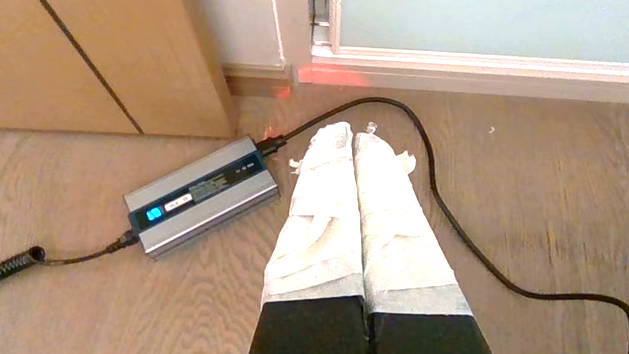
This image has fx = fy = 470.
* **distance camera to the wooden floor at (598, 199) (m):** 0.78
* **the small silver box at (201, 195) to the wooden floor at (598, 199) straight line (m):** 0.65
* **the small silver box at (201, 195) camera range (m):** 0.74
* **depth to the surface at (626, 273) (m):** 0.73
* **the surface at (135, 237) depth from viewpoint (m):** 0.74
